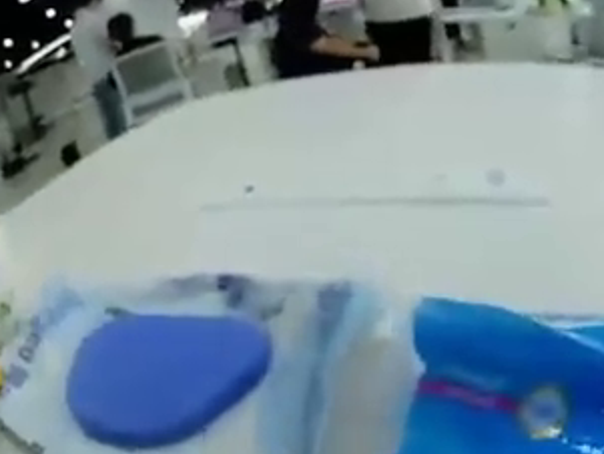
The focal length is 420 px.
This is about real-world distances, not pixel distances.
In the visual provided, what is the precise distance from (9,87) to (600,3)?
642.0 centimetres

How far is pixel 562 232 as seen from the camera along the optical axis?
20.9 cm

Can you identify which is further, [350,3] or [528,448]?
[350,3]

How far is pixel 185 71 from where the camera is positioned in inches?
107.38

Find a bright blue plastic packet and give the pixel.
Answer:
(590, 436)

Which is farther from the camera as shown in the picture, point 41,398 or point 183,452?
point 41,398

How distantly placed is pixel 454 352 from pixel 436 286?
0.086 metres

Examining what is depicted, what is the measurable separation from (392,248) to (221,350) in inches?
4.42

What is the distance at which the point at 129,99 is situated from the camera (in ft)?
8.804

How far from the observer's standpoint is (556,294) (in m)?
0.168

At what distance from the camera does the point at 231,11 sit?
3.026 m

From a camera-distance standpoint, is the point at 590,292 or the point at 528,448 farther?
the point at 590,292

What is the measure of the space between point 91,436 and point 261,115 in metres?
0.552

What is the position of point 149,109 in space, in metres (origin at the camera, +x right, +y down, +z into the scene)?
(-1.025, -0.823, 2.704)

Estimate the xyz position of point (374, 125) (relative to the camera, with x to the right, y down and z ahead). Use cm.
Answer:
(7.8, -11.2, 45.4)

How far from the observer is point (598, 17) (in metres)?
1.870

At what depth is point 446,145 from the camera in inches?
13.99

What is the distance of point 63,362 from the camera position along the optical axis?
194 millimetres
